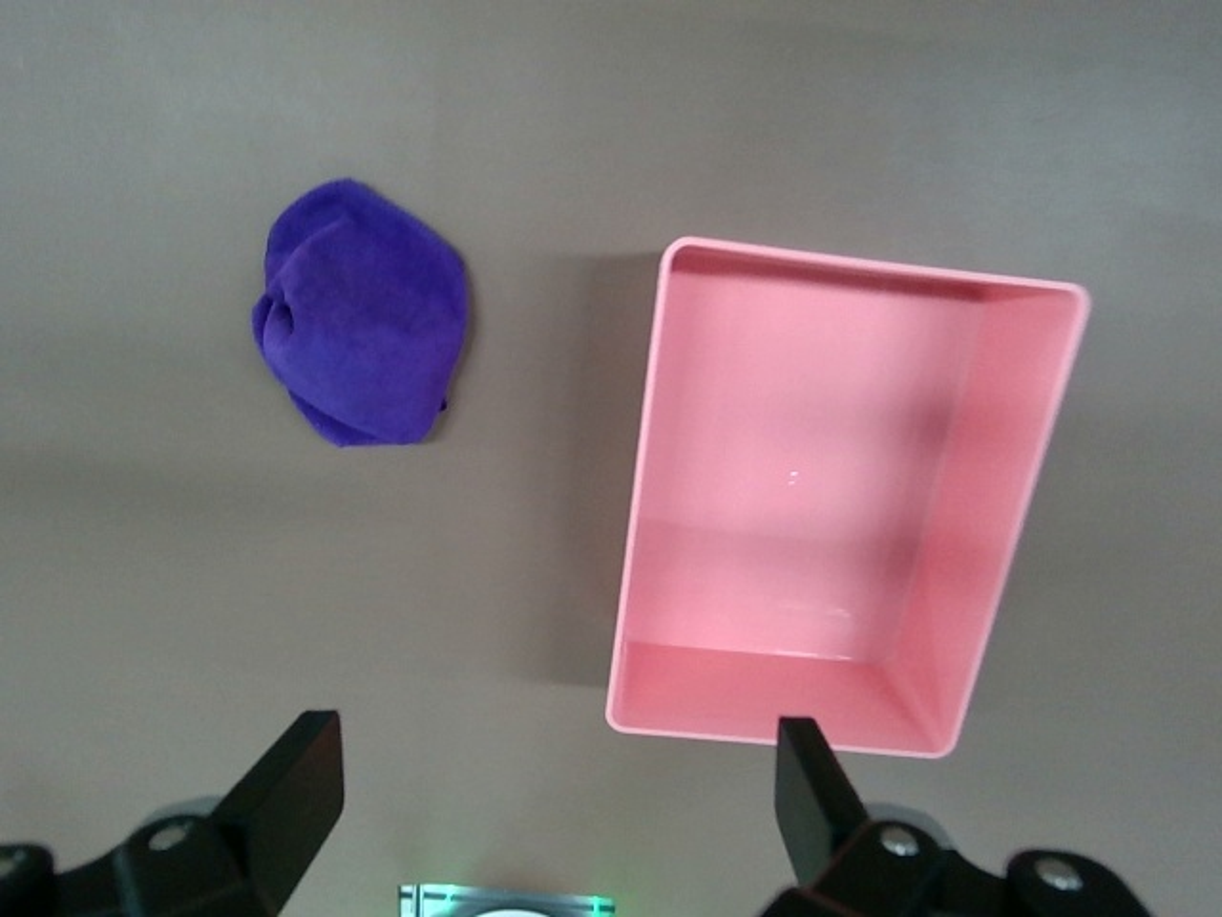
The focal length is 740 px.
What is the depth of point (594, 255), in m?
0.500
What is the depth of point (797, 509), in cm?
55.6
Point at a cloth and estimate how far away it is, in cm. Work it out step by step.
Position in the image: (363, 341)
Edge pixels: (334, 445), (385, 200)
Span in pixels = sqrt((385 - 334)^2 + (445 - 200)^2) = 250 px
Physical span ≈ 17.1 cm
Distance from the camera = focal length * physical span / span in pixels = 740 * 17.1 / 250 = 50.6 cm
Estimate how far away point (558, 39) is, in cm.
45.9
